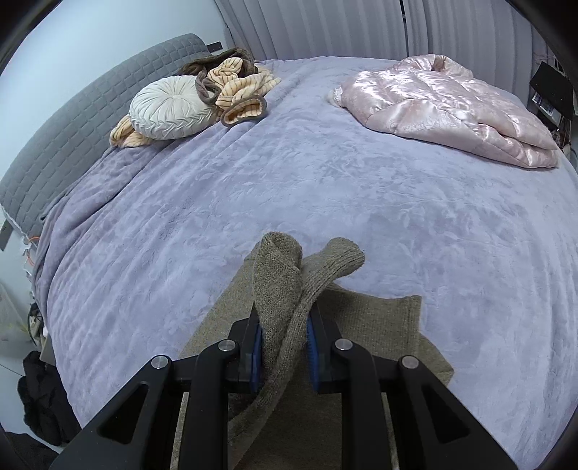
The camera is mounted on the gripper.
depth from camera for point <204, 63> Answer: ~26.0 inches
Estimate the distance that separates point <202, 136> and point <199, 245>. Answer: ~17.1 inches
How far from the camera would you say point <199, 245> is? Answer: ~13.0 inches
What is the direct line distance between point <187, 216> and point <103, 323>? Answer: ~10.5 inches
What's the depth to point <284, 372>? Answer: ~3.3 inches
